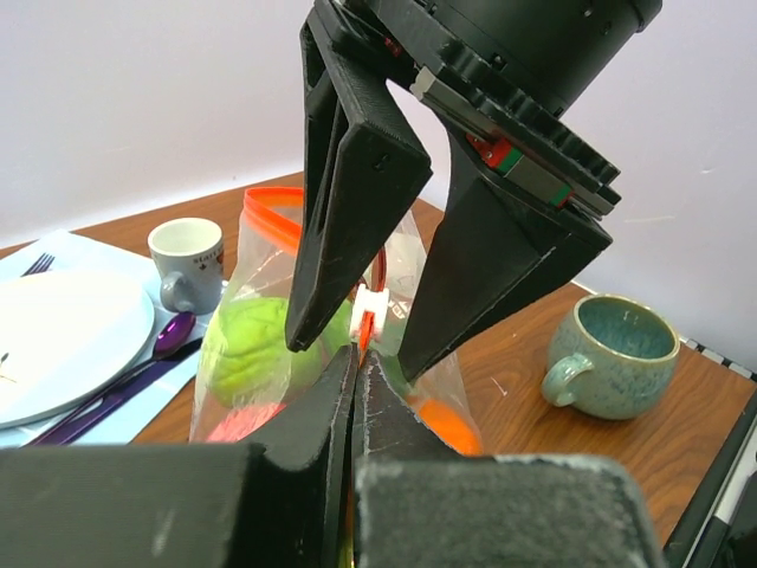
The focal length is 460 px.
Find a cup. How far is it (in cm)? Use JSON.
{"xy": [597, 355], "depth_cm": 38.8}
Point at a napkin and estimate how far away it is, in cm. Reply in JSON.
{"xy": [75, 251], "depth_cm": 55.4}
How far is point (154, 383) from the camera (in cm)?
41.7
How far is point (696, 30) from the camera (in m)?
0.472
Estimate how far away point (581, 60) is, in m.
0.125
